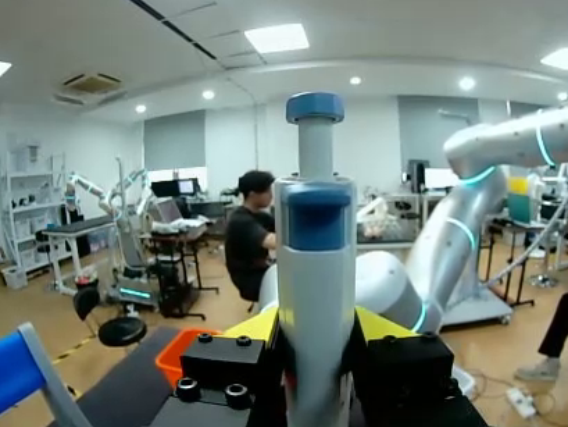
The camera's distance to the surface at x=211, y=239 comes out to 5.27 m.
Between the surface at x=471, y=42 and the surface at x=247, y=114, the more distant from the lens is the surface at x=247, y=114.
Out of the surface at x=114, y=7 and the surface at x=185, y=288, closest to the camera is the surface at x=114, y=7.
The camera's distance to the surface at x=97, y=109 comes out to 4.04 m.
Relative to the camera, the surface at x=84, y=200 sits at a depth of 4.42 m.
